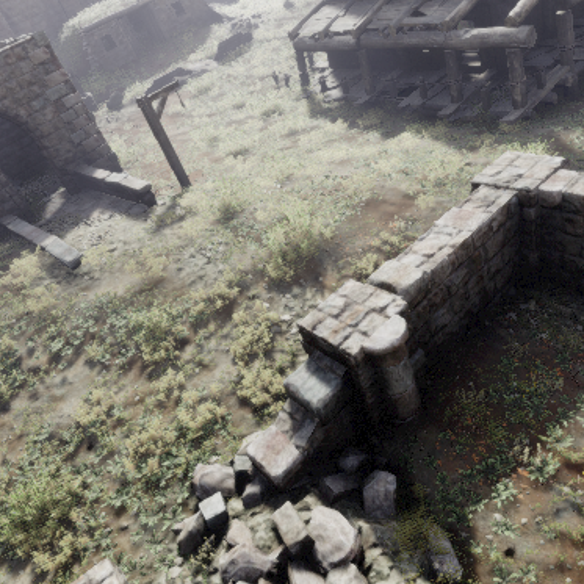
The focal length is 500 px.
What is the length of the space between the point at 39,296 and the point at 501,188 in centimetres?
1120

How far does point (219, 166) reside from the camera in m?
18.7

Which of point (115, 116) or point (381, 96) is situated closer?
point (381, 96)

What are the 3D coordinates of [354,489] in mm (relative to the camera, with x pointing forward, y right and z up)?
(7488, 913, -2813)

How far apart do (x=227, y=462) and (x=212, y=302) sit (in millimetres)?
4256

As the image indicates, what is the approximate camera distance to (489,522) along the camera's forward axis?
701 centimetres

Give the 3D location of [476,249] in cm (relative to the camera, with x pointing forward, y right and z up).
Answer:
(887, 331, 78)

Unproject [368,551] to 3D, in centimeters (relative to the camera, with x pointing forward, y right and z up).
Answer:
(686, 101, -337)

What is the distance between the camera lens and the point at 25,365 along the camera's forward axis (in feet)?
38.3

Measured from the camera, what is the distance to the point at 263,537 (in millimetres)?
7105

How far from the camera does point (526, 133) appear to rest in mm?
14358

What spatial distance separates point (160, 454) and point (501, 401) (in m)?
5.89

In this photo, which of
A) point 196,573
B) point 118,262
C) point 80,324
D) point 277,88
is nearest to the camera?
point 196,573

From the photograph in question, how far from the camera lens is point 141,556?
25.2 ft

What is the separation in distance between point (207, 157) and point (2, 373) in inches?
447

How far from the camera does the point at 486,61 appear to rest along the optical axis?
17.5 metres

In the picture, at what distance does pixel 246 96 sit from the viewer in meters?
24.5

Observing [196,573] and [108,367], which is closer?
[196,573]

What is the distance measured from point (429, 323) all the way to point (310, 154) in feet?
35.2

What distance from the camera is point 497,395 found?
8.43 metres

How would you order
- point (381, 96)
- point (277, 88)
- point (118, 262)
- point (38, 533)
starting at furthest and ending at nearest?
point (277, 88)
point (381, 96)
point (118, 262)
point (38, 533)

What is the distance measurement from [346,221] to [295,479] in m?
7.09

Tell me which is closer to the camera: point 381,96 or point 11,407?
point 11,407
